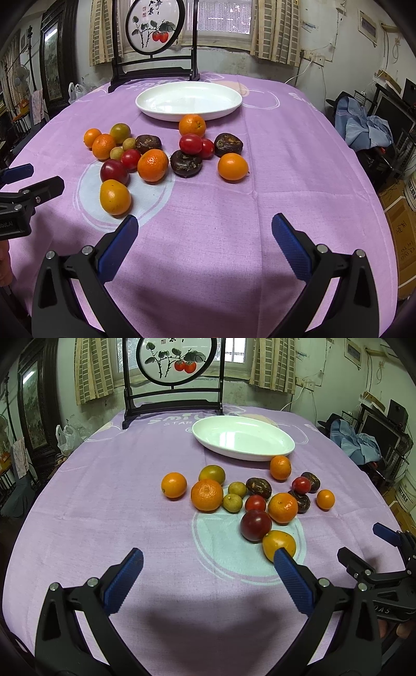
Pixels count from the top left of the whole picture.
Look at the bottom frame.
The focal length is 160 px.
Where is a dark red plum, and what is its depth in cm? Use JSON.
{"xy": [255, 524], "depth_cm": 17.3}
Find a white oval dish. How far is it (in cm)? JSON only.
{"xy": [243, 438], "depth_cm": 38.4}
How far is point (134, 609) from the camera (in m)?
0.126
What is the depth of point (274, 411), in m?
0.596
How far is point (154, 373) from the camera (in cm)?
41.1
